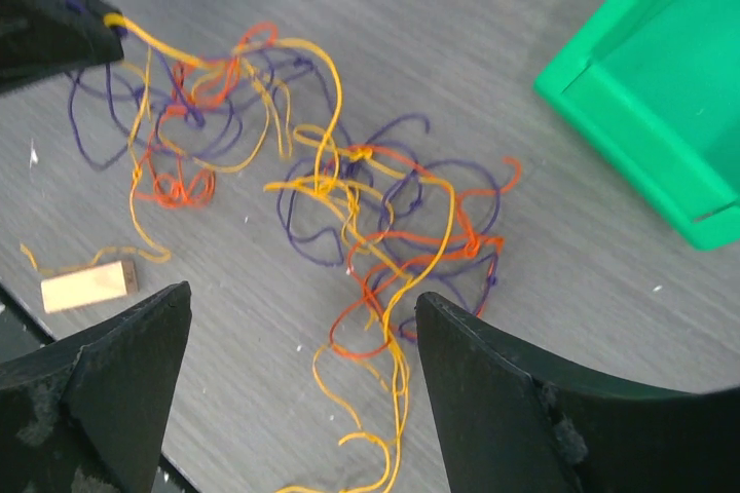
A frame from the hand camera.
How far should the hand move laterally to line up with the green bin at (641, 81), in centimeters? Use a full sentence. Answer: The lateral shift required before the jaws line up with the green bin is 18.9 centimeters right.
Would a 9 centimeters advance of the TCP along its approach vector fall short of the green bin? Return a boolean. Answer: True
